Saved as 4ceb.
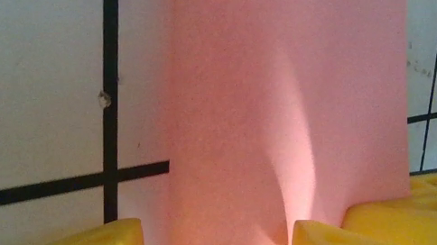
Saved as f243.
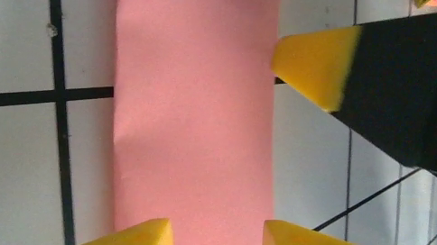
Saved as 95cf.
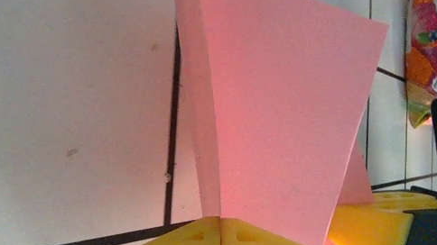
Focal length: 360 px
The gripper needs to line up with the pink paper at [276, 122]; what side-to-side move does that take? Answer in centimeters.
right: 2.1 cm

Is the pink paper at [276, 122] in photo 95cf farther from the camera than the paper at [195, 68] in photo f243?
no

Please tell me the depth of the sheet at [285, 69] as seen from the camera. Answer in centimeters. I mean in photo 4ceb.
~11.5 cm

